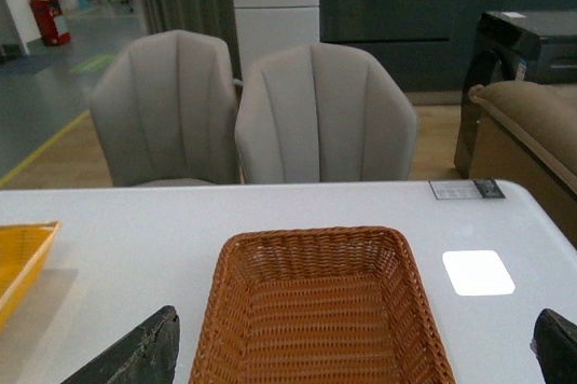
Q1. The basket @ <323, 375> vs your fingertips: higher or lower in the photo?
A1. lower

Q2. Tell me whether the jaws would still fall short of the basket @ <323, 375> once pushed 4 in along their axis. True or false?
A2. true

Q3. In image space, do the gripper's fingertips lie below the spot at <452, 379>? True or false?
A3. false

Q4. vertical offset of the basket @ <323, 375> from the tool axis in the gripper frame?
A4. down 11.8 in

